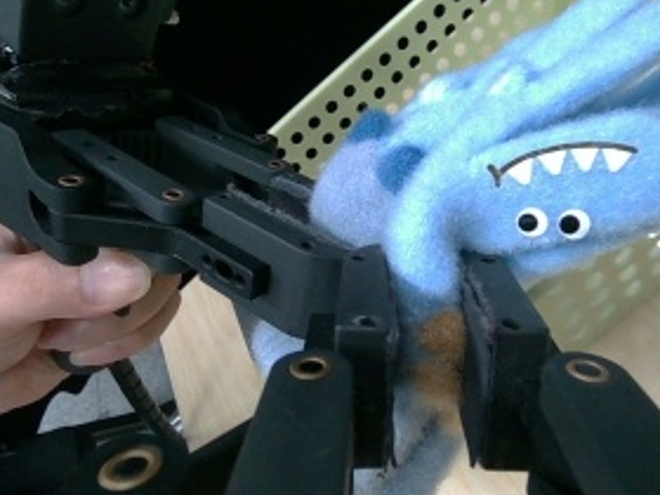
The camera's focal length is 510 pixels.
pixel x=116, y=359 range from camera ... 20.0 centimetres.
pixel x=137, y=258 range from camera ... 14.2 centimetres.
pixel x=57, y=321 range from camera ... 18.2 centimetres.
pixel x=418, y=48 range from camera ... 32.9 centimetres.
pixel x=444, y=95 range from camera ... 10.7 centimetres.
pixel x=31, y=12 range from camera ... 15.0 centimetres.
